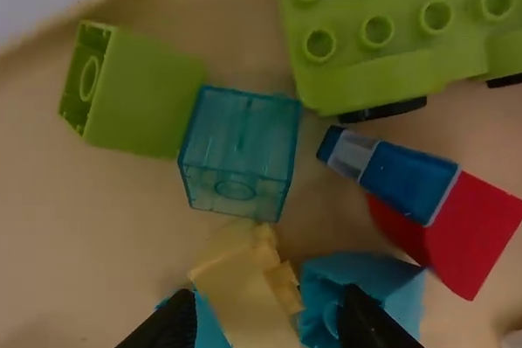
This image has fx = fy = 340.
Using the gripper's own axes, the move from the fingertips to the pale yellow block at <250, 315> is 0.005 m left, 0.008 m down and 0.004 m forward.
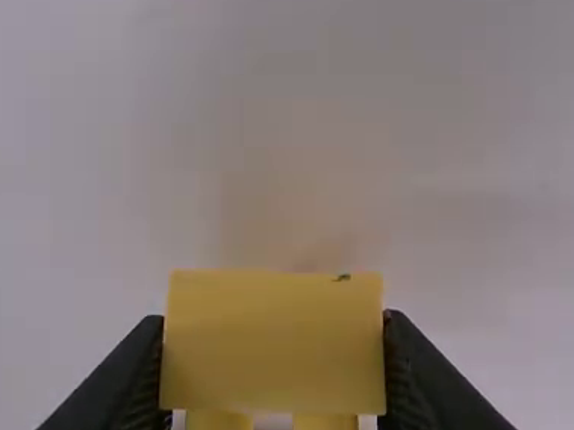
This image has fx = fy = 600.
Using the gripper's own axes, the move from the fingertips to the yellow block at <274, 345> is 0.000 m right, 0.007 m up and 0.006 m back.
